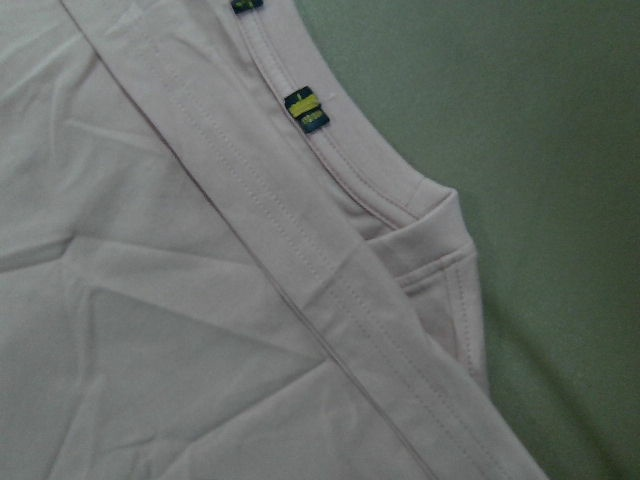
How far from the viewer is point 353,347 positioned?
168 mm

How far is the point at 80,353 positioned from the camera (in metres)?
0.177

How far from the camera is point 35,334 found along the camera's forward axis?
0.584ft

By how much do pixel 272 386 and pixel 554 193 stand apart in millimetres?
130

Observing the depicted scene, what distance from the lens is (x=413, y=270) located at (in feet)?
0.569

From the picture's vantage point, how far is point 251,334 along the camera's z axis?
175 millimetres

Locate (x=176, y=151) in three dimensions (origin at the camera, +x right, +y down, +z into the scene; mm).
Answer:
(-57, -34, 183)

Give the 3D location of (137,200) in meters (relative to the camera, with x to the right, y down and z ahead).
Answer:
(-0.073, -0.015, 0.183)

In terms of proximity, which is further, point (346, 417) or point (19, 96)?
point (19, 96)

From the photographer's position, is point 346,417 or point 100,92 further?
point 100,92

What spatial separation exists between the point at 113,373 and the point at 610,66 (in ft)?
0.746

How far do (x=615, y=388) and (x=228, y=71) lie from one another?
191 mm

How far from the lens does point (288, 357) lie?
0.566 feet

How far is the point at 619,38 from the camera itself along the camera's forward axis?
0.183m

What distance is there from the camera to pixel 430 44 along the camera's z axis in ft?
0.611

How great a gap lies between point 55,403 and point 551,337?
189mm

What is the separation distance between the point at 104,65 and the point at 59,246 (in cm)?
7.5

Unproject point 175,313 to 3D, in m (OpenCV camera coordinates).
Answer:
(-0.056, 0.029, 0.177)

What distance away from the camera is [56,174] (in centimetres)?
18.4
